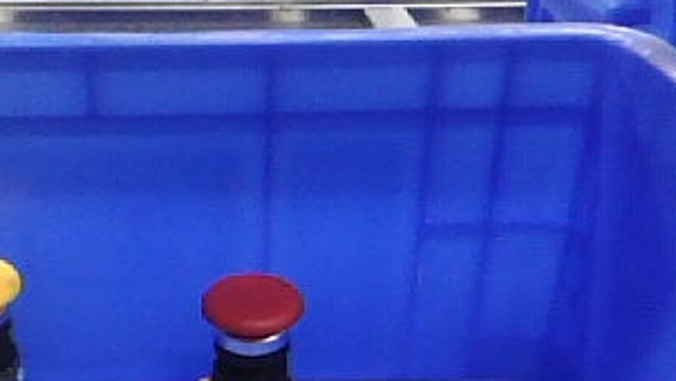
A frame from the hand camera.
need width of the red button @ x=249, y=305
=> about 0.036 m
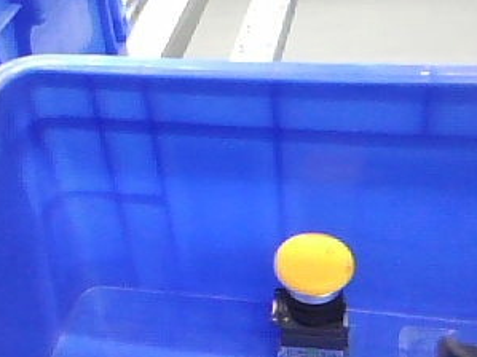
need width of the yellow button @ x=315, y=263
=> about 0.036 m
